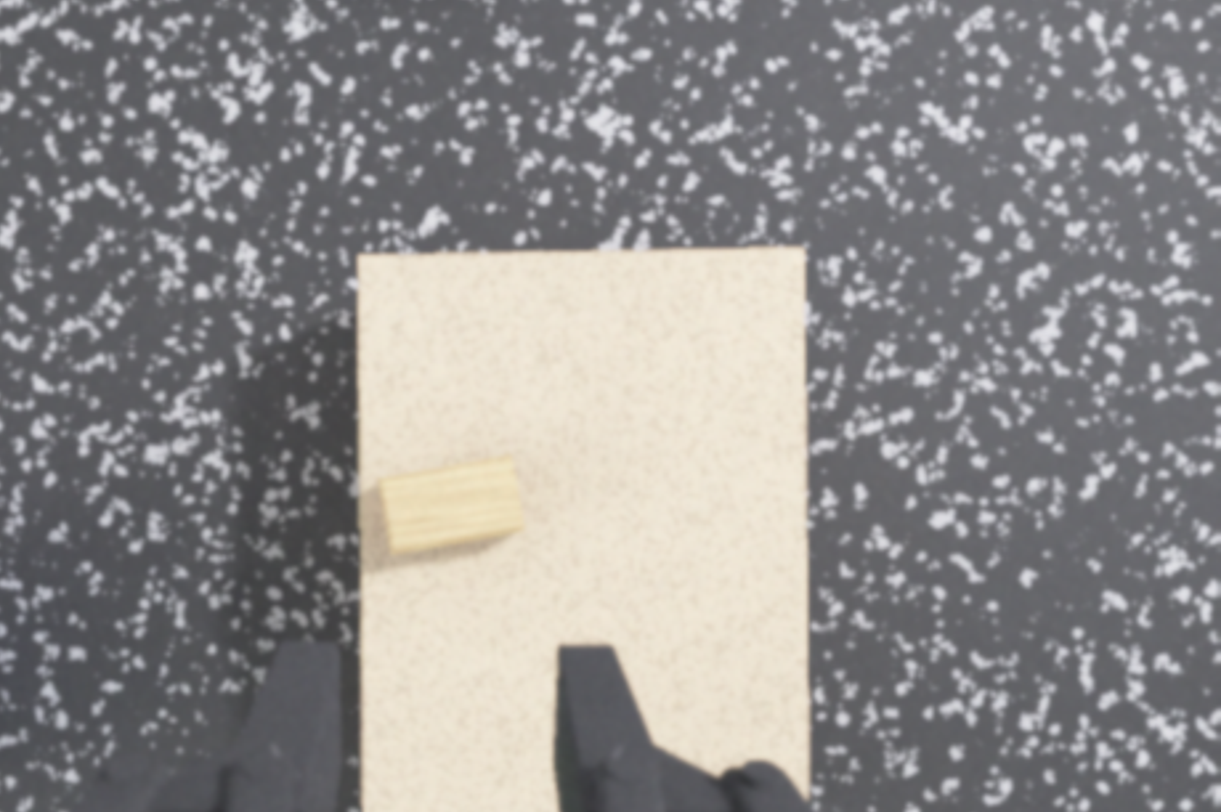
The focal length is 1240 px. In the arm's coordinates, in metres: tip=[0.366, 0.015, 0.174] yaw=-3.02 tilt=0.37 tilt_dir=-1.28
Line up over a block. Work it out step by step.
Block: pixel (452, 505)
Where the gripper would land: (486, 598)
Offset right in the image ≈ -0.009 m
Offset up in the image ≈ 0.026 m
Image right, in the arm's axes = (cos(yaw), sin(yaw)) = (cos(-3.02), sin(-3.02)) = (-0.993, -0.121)
Image up, in the arm's axes = (-sin(yaw), cos(yaw)) = (0.121, -0.993)
Move = offset right × image right + offset up × image up = -0.009 × (-0.993, -0.121) + 0.026 × (0.121, -0.993) = (0.012, -0.025) m
New position = tip + move = (0.366, 0.015) + (0.012, -0.025) = (0.378, -0.010) m
Distance to move = √(0.012² + (-0.025)²) = 0.028 m
Already lined up (within 0.02 m)? 0.028 ≥ 0.02, so no
